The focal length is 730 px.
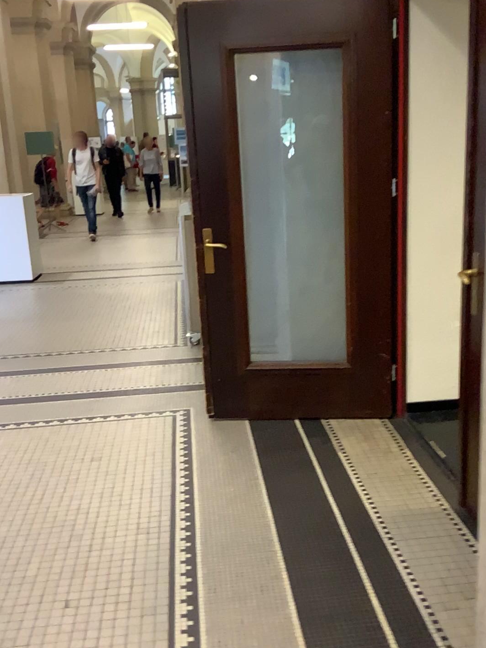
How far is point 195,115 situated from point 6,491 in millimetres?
2032

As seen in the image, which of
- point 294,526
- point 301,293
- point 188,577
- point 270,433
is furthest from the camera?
point 301,293

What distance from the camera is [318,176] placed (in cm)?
389

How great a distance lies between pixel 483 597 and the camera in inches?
57.7

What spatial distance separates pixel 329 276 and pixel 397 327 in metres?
0.48

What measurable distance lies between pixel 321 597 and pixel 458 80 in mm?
2535

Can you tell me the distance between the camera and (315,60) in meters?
3.76

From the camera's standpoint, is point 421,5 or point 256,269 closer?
point 421,5

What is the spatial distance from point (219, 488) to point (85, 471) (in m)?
0.70

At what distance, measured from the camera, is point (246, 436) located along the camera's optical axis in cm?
383

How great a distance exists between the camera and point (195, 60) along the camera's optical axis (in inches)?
142

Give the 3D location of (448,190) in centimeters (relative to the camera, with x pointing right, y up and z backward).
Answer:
(105, 68, -367)

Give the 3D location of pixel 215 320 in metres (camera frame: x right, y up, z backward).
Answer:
(-0.14, 0.02, -3.89)

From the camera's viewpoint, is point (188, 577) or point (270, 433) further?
point (270, 433)

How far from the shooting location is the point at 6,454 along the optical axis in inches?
149

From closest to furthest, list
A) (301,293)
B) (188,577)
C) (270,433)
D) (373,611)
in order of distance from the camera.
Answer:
(373,611) < (188,577) < (270,433) < (301,293)

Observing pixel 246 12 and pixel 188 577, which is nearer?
pixel 188 577

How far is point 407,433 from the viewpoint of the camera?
384cm

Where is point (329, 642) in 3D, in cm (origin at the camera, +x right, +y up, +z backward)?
(27, -99, -224)

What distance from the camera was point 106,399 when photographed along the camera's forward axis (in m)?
4.51

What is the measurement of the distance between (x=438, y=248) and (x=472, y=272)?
2.47m

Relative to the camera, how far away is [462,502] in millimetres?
2733

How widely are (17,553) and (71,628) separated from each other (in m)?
0.57
